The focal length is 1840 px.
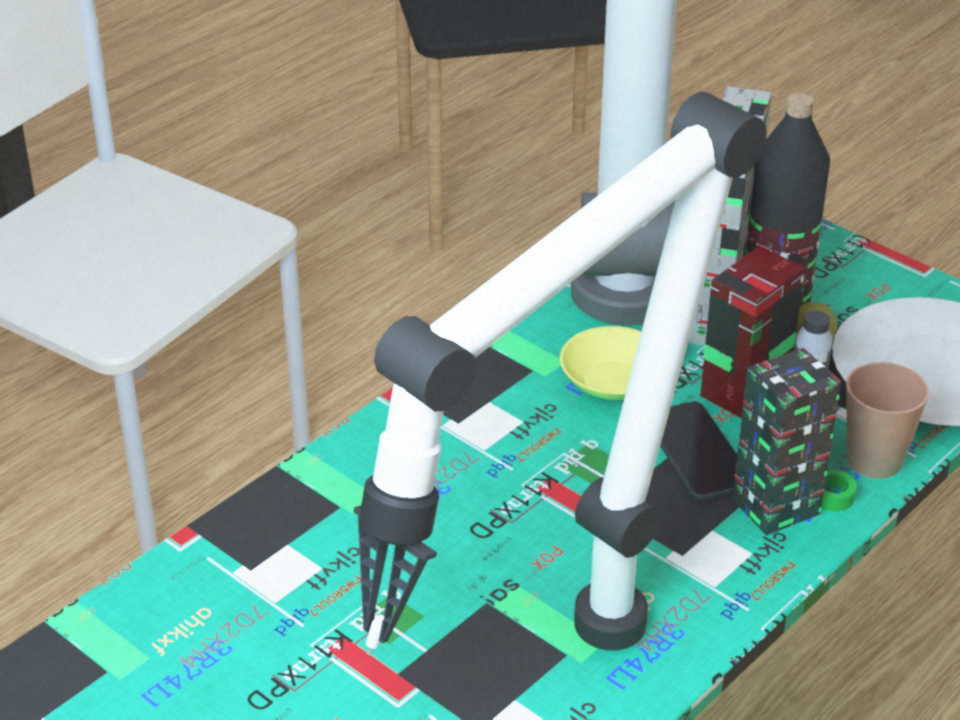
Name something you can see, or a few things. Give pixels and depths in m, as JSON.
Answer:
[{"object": "bowl", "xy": [601, 360], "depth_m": 2.253}, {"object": "plug", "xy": [374, 635], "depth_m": 1.605}]

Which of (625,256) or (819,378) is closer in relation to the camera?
(819,378)

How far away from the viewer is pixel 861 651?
2816 millimetres

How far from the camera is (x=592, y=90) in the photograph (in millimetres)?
4151

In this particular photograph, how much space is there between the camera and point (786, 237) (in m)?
2.214

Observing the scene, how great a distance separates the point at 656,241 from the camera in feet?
7.411

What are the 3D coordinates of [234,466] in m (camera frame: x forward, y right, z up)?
(3.147, -0.420, -0.182)

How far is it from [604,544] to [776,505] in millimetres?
270

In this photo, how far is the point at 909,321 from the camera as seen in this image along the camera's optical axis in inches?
90.87

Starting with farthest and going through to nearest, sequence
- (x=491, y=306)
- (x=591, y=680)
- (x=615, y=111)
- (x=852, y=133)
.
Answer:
(x=852, y=133) > (x=615, y=111) > (x=591, y=680) > (x=491, y=306)

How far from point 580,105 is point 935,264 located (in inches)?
33.05

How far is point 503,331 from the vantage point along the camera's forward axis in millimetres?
1520

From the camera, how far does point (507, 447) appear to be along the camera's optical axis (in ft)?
7.000

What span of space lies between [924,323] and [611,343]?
40.0 centimetres

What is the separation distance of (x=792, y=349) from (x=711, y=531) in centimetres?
28.7

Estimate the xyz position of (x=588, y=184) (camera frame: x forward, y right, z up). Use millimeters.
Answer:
(3845, 227, 367)

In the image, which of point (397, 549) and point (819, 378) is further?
point (819, 378)

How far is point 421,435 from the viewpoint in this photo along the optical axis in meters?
1.510
